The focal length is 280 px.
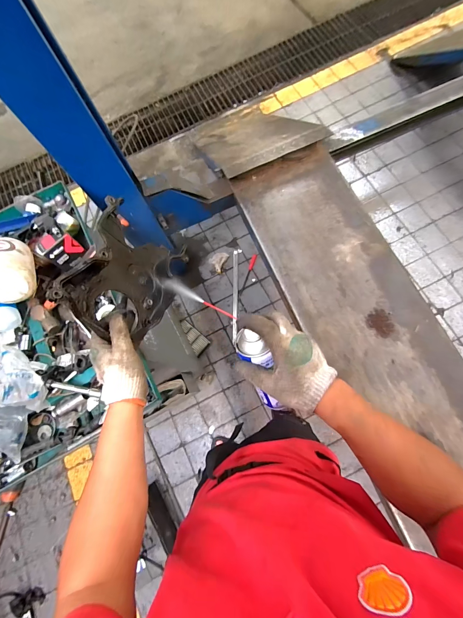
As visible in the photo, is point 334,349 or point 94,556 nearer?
point 94,556

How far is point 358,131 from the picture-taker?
1335 millimetres

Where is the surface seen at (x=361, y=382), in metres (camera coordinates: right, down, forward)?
(0.481, 0.272, 1.015)

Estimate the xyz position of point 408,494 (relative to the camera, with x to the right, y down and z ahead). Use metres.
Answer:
(0.219, 0.229, 0.341)

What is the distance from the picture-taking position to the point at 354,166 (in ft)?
5.900

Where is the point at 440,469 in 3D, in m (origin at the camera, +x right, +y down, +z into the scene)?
(0.255, 0.196, 0.337)

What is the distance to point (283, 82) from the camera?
7.159 feet

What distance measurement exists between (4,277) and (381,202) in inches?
74.20

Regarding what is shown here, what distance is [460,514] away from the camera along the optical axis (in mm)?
306

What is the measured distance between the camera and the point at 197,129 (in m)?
2.021

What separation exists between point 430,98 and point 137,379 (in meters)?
1.835

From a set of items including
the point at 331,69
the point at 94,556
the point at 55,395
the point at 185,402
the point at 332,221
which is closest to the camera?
the point at 94,556

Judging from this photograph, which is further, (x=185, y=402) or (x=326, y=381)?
(x=185, y=402)

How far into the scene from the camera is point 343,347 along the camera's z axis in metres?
1.049

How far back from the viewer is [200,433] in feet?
4.761

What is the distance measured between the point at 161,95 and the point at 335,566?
2760 mm

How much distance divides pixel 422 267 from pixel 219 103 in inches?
74.84

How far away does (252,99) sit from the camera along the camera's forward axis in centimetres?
212.7

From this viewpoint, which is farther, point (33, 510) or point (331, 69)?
point (331, 69)

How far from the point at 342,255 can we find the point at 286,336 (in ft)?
2.880

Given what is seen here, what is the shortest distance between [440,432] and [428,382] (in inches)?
6.29

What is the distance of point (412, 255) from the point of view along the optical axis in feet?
5.284

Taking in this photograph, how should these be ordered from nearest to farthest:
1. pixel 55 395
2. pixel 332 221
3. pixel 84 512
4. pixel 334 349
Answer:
pixel 84 512 → pixel 55 395 → pixel 334 349 → pixel 332 221
